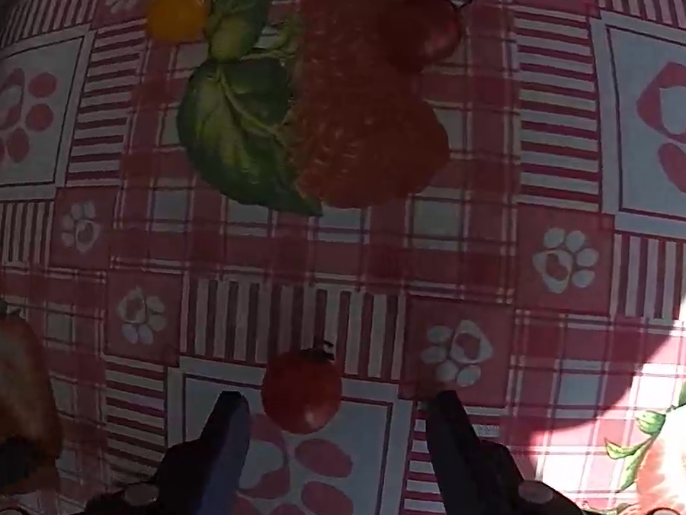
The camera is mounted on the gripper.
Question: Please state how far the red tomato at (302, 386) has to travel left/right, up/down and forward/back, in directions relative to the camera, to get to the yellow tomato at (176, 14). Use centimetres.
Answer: left 4.2 centimetres, up 11.0 centimetres and forward 0.7 centimetres

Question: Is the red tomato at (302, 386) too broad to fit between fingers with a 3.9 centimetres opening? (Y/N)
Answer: N

